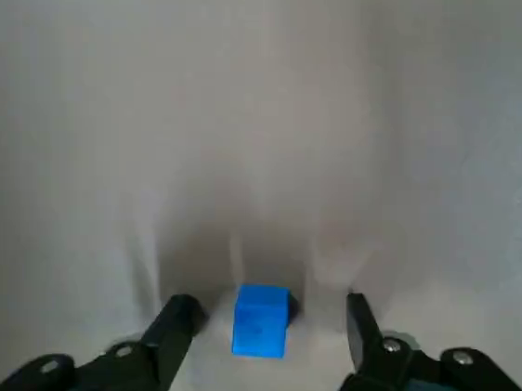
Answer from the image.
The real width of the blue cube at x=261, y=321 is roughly 0.020 m.
